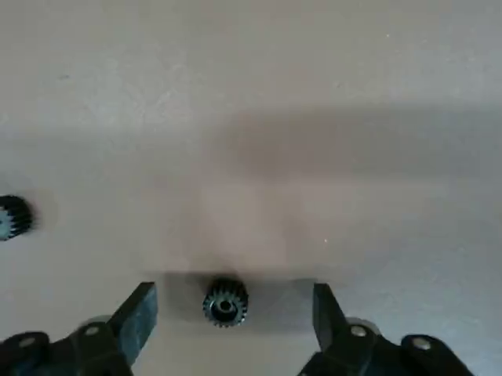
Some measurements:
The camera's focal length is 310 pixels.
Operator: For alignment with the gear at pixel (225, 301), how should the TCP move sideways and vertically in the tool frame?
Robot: left by 0.2 inches / down by 0.1 inches
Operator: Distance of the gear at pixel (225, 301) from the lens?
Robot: 5.9 inches
